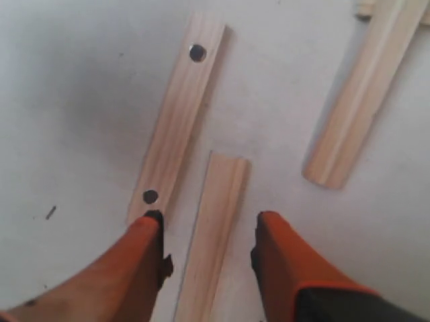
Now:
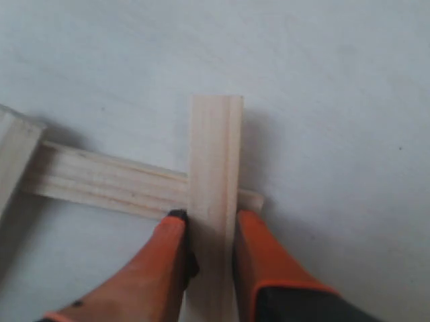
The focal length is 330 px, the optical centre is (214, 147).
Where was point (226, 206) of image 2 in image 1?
moved
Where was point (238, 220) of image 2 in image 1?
on the gripper
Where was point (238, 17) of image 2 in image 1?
out of view
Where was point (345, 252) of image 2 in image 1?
out of view
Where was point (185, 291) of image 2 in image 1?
on the gripper
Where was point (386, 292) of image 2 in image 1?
out of view
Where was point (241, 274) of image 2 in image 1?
on the gripper
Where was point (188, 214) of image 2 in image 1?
on the gripper
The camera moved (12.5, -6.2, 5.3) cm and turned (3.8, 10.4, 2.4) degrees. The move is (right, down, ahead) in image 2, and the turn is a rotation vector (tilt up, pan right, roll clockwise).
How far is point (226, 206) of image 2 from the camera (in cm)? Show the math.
Match in image 1: it moved, so can't triangulate
Depth ≈ 10.5 cm
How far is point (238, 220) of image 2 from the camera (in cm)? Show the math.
Match in image 1: it moves with the camera, so can't triangulate
Depth ≈ 10.6 cm
